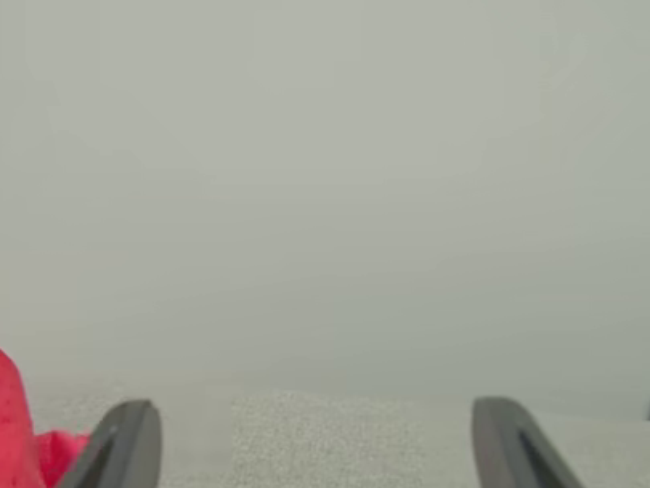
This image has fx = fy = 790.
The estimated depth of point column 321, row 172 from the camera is 71.0 cm.
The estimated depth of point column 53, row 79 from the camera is 71.8 cm.
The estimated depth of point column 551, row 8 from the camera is 64.3 cm.
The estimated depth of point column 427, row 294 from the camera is 73.1 cm.
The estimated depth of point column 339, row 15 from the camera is 66.7 cm.
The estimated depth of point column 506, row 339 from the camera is 73.5 cm.
